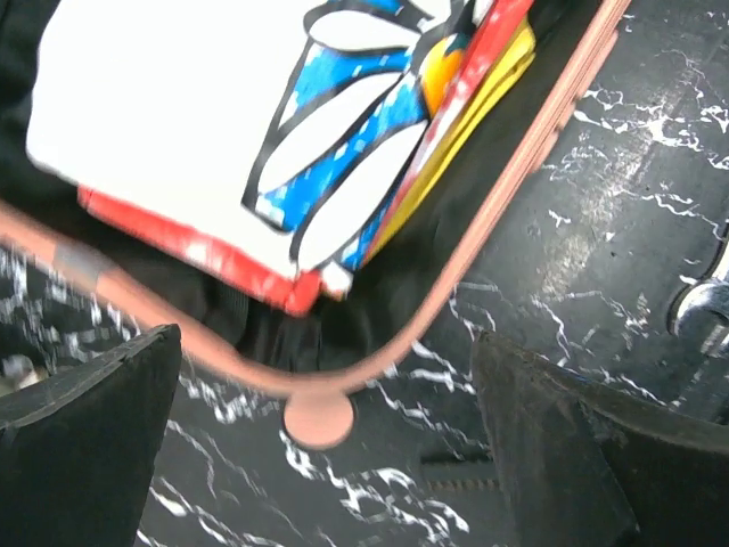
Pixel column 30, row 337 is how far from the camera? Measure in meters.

~0.41 meters

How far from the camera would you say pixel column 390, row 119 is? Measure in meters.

~0.25 meters

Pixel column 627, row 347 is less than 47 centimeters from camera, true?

yes

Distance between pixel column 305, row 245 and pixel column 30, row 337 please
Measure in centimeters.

~31 centimeters

